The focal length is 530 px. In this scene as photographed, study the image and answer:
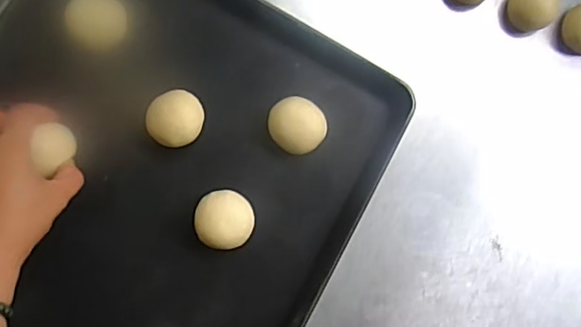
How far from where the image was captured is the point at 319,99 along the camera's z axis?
1.831ft

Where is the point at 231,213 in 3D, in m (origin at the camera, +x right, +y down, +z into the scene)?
(-0.058, 0.049, 0.518)

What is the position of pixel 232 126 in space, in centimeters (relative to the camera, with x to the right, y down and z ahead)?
(-6.2, -3.8, 55.0)

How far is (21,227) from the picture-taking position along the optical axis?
0.423 meters

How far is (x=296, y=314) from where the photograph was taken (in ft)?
1.742

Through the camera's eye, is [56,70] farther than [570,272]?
No

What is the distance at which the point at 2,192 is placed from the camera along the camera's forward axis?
16.64 inches

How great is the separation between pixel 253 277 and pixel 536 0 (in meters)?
0.421

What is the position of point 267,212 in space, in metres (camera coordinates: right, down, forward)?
(-0.024, 0.051, 0.549)

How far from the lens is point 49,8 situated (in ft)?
1.731

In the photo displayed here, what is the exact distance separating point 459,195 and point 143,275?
1.122ft

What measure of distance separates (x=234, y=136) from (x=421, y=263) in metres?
0.237

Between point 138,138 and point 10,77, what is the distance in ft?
0.452

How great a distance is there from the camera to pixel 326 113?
21.92 inches

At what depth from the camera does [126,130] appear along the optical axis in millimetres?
543

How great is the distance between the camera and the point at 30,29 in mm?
525

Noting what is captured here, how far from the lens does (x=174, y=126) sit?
0.511 metres

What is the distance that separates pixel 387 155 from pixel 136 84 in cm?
26.8

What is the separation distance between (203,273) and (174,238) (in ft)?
0.154
